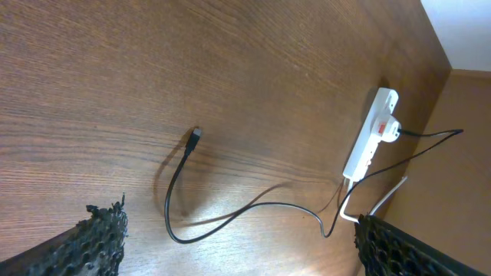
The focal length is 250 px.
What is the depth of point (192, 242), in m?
0.342
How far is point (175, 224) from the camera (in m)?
0.314
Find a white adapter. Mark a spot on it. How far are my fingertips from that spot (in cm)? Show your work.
Where the fingertips would meet: at (243, 226), depth: about 9.5 cm
White adapter: at (380, 126), depth: about 49.2 cm
Forward = object depth - fingertip depth = 49.2 - 9.5 = 39.7 cm
Right of the fingertips: about 26.9 cm
Down from the fingertips: about -5.7 cm
Total distance = sqrt(forward^2 + right^2 + down^2) = sqrt(39.7^2 + 26.9^2 + (-5.7)^2) = 48.3 cm
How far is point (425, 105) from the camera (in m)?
0.731
